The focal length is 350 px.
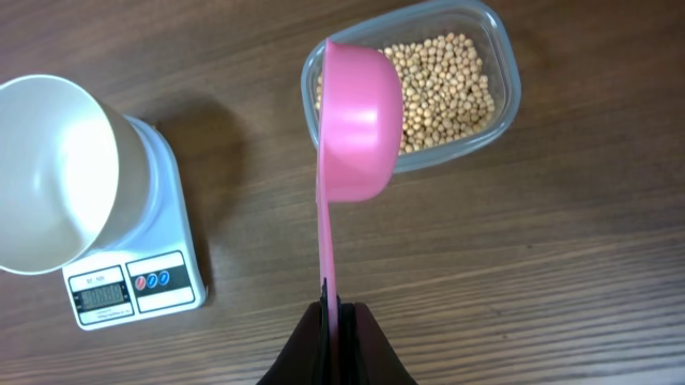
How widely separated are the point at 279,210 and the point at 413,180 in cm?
13.6

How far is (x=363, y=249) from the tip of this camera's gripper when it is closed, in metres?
0.243

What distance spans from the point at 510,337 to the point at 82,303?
433 millimetres

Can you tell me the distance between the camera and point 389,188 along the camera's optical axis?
0.335 meters

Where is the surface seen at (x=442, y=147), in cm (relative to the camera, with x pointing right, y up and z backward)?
(7.8, 3.4, -26.1)

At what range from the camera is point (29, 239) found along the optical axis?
324 millimetres

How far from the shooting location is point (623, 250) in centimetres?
29.5

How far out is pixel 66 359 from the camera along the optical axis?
1.282 feet

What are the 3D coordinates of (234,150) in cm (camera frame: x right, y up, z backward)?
(-10.9, 4.4, -36.6)

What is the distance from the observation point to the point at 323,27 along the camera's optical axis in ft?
1.165

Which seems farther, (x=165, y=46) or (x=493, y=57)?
(x=165, y=46)

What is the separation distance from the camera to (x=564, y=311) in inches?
11.84

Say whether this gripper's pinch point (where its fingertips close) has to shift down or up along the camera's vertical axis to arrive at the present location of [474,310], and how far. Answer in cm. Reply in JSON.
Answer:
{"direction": "down", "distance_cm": 7.3}

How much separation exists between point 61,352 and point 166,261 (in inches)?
7.31

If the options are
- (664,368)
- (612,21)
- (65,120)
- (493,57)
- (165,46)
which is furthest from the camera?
(165,46)

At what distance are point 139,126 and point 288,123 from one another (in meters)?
0.155

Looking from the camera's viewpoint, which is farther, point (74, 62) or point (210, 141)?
point (74, 62)

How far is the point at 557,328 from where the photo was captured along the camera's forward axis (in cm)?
30.1

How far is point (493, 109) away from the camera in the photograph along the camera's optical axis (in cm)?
27.4

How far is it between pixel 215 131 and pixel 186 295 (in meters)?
0.173

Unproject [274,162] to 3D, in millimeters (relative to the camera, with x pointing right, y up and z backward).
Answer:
(-66, 31, -357)

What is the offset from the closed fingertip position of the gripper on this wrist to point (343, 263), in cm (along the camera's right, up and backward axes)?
(0.4, -3.5, -24.4)

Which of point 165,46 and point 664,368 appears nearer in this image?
point 664,368

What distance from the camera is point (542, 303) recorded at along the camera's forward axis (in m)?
0.304

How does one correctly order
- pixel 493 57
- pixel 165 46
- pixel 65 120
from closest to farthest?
pixel 493 57
pixel 65 120
pixel 165 46

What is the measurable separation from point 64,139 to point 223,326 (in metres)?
0.250

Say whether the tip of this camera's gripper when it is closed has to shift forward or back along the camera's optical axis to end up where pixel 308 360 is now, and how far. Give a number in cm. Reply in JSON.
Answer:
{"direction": "back", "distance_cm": 3.2}
